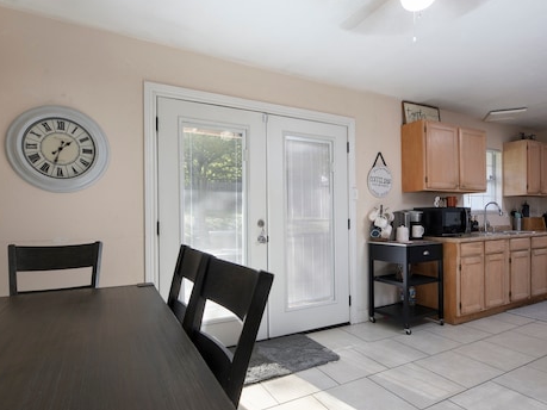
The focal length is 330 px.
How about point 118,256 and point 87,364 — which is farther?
point 118,256

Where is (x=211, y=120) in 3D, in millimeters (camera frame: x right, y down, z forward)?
(-507, -693, 2787)

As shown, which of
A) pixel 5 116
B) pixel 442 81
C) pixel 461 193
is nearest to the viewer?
pixel 5 116

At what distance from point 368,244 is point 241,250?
58.0 inches

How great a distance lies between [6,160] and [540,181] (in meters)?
6.09

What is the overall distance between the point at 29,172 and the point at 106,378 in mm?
2017

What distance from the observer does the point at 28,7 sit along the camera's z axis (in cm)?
222

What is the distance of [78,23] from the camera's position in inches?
93.6

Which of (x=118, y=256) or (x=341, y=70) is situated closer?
(x=118, y=256)

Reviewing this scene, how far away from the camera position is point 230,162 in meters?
2.88

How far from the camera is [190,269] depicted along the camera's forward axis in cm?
124

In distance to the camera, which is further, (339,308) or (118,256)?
(339,308)

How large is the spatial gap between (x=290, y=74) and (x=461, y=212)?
8.11 feet

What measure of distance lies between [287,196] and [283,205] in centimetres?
11

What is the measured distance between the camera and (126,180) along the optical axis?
248 cm

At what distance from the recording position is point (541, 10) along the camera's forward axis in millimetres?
2104

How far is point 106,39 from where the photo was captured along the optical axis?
2.46 meters

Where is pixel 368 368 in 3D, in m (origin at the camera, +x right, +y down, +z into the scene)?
(0.72, 1.23, 2.40)

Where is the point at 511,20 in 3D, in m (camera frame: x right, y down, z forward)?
(1.64, -1.26, 2.23)

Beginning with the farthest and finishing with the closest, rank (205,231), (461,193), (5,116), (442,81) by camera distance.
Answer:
(461,193) > (442,81) > (205,231) > (5,116)

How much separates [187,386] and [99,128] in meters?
2.22

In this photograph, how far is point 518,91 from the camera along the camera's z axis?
11.5ft

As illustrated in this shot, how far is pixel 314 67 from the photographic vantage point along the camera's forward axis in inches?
118
